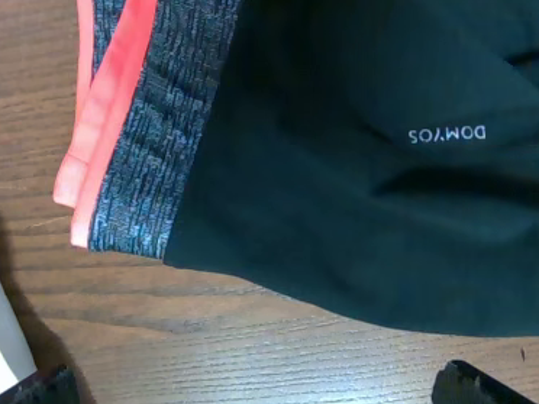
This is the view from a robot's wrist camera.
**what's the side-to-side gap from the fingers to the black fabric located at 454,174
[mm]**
101 mm right

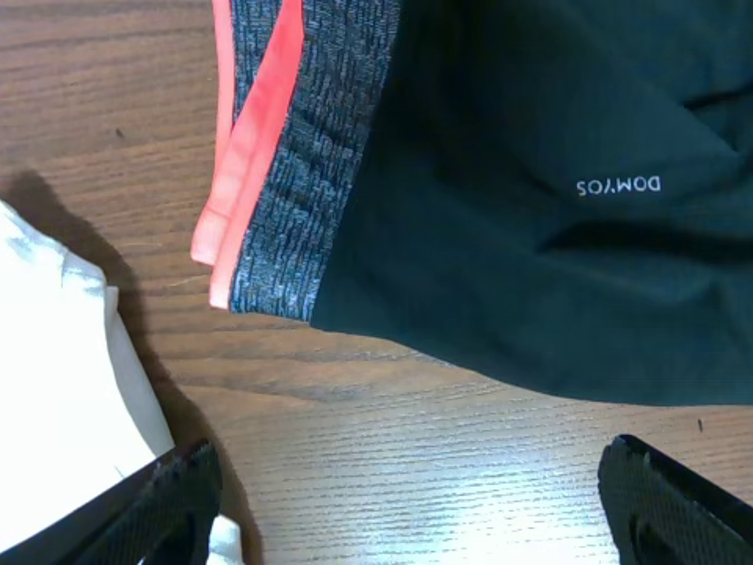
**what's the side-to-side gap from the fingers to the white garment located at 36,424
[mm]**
160 mm left

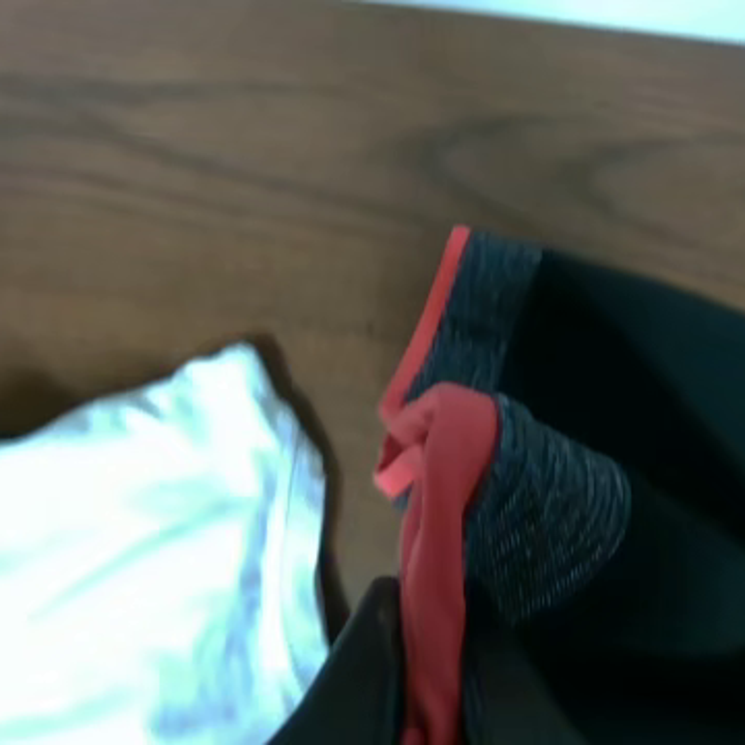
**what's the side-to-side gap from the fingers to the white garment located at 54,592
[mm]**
134 mm left

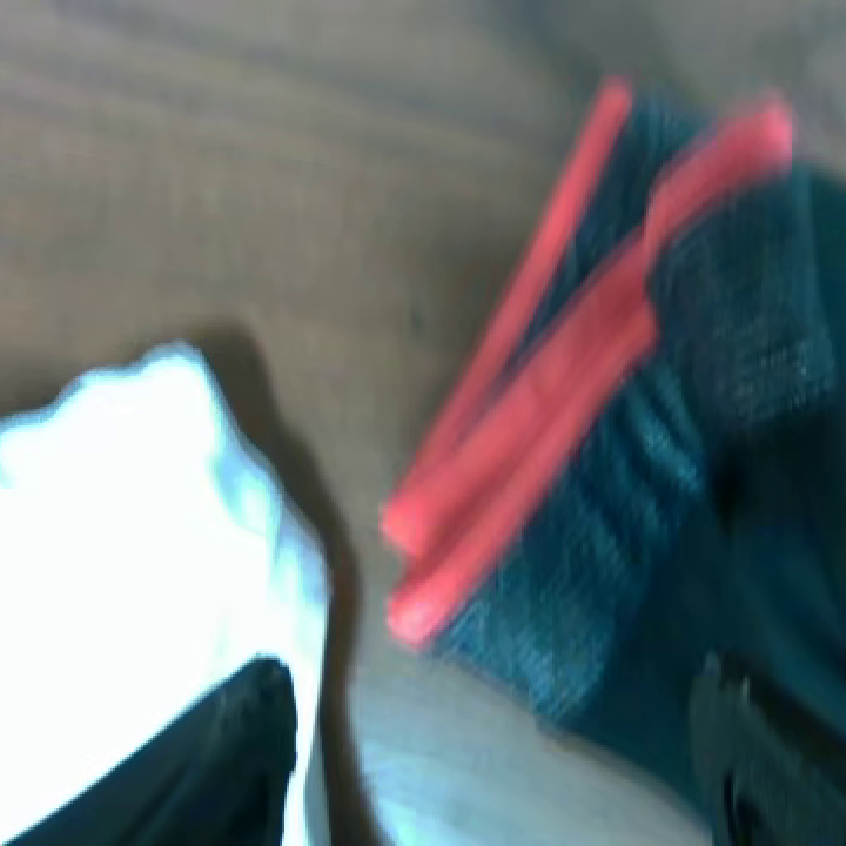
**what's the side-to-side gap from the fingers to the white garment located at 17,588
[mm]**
104 mm left

